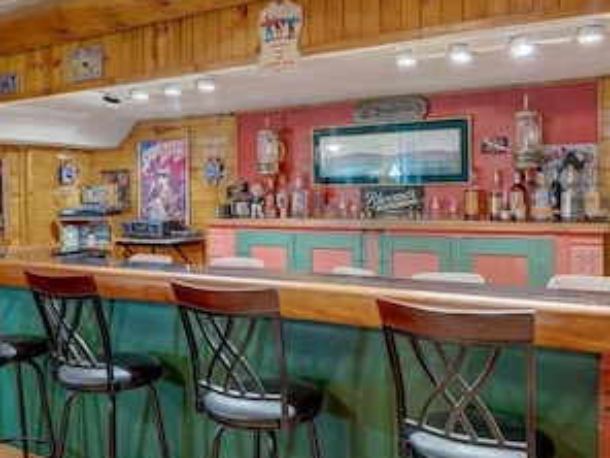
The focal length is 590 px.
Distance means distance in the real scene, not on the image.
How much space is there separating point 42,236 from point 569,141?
4.40m

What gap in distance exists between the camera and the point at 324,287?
2118 millimetres

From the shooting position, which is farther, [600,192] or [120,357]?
[600,192]

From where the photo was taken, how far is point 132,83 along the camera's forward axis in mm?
3446

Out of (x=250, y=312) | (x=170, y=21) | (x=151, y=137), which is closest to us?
(x=250, y=312)

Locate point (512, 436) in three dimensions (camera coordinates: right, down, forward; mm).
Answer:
(603, 598, 1728)

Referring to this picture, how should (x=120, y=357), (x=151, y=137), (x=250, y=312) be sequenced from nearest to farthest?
(x=250, y=312) < (x=120, y=357) < (x=151, y=137)

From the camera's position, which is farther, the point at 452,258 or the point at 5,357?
the point at 452,258

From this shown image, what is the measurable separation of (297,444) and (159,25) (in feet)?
7.66

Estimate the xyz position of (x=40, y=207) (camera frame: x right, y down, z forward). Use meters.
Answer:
(-2.38, -0.20, 5.31)

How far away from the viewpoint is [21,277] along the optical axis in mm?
2972

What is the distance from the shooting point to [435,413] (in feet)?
6.23

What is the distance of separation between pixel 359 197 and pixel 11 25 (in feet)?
8.55

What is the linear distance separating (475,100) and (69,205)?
12.6 ft

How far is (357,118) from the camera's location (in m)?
4.43

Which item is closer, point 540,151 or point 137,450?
point 137,450

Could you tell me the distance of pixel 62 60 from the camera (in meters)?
3.72

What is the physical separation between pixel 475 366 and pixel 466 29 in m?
1.34

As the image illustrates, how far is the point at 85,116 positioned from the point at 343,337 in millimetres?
3659

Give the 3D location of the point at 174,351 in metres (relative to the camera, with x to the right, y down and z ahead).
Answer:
(-0.59, 0.55, 2.68)

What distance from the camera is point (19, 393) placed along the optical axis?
3.19 metres

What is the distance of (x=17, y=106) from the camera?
14.0 feet

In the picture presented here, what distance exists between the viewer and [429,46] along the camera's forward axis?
2.69 metres
